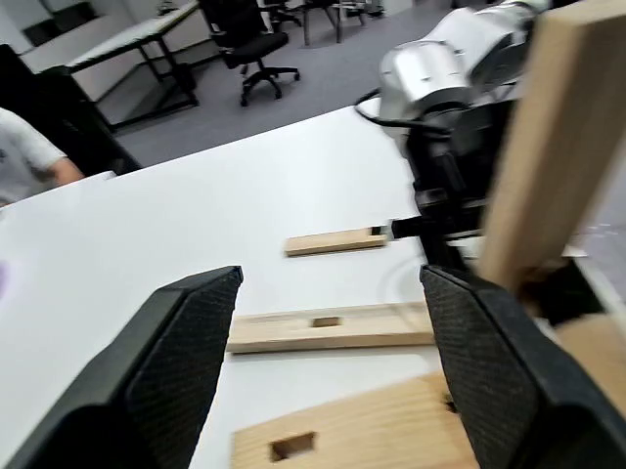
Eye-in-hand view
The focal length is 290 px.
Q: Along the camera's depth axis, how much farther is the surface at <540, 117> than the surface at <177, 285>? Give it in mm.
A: About 23 millimeters.
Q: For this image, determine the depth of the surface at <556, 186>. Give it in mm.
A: About 110 millimeters.
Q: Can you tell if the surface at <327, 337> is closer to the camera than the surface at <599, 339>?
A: Nope.
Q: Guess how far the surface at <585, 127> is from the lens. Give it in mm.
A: About 96 millimeters.
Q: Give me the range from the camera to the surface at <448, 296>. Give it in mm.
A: About 80 millimeters.
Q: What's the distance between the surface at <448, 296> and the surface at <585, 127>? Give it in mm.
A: About 76 millimeters.
